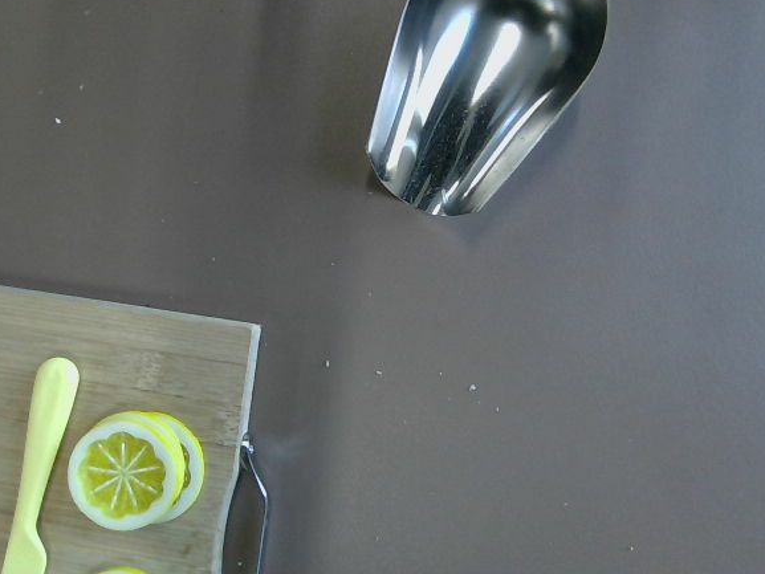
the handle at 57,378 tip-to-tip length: 9 centimeters
